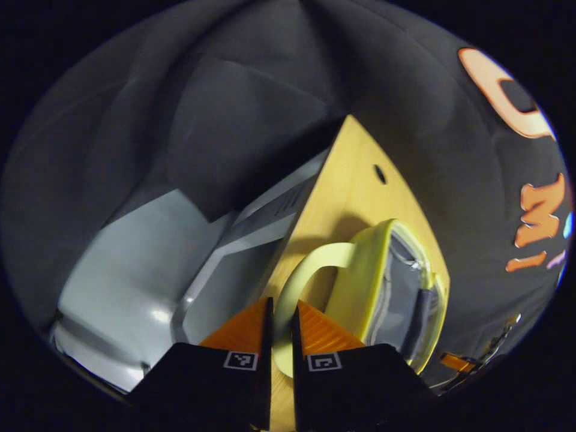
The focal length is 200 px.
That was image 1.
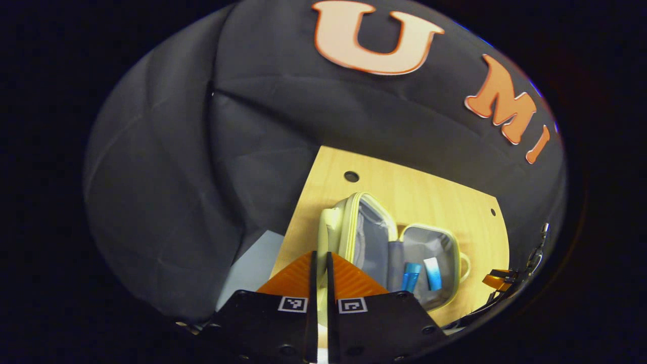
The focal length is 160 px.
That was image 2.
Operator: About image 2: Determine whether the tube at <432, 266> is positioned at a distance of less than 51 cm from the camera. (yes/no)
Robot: Yes
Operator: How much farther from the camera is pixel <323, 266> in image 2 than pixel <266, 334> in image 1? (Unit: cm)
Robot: 4.5 cm
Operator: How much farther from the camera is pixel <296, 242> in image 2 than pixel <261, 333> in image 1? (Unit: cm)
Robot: 29.8 cm
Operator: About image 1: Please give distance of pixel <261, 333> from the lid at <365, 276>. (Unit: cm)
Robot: 10.3 cm
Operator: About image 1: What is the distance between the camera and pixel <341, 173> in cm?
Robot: 29.9 cm
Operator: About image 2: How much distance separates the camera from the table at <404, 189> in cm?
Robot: 54.4 cm
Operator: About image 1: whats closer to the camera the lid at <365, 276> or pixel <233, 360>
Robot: Pixel <233, 360>
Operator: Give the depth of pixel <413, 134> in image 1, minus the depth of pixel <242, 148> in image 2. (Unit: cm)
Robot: -22.0 cm
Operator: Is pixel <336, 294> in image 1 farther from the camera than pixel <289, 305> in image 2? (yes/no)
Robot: Yes
